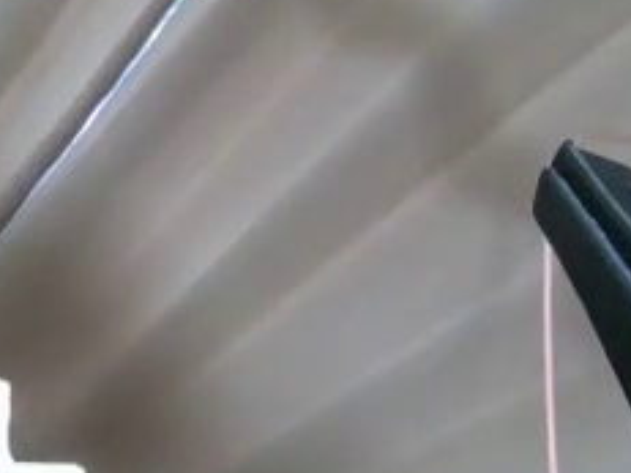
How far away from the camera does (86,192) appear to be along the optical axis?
2.830 feet

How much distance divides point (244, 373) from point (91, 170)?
0.25 m

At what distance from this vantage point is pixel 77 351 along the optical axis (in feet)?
3.26

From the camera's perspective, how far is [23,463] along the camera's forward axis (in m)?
1.14

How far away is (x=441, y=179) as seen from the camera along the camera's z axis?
2.284 feet

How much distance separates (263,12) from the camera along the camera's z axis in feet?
2.24

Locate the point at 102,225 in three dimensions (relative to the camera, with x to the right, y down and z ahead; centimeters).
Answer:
(-21.5, -1.1, 87.5)

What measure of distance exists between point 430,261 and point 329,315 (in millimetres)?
118

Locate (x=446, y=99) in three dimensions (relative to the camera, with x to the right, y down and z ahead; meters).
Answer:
(0.092, -0.099, 0.661)

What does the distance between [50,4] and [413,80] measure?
0.33 meters

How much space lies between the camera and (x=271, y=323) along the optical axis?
842mm

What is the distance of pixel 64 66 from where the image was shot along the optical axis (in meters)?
0.79

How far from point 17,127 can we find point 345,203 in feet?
1.14

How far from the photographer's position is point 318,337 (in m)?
0.82

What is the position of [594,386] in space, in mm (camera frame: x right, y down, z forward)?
(211, 116, 736)

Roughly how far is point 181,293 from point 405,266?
0.24m

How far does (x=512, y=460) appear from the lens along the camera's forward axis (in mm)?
804
